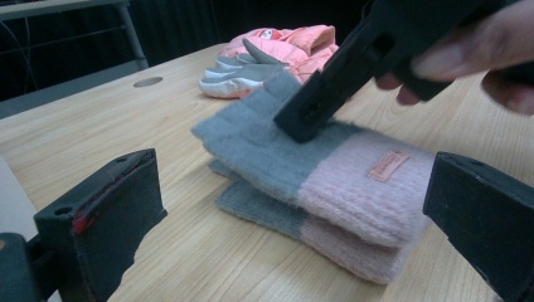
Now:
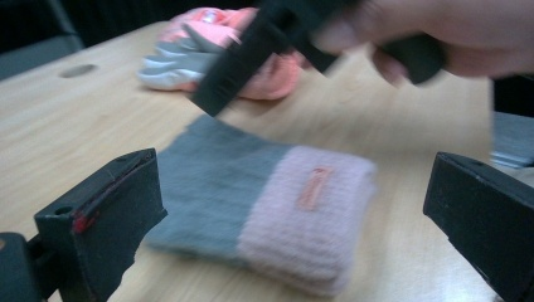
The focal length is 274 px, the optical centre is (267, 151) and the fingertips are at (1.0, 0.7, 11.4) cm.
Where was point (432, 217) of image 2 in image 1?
[500, 210]
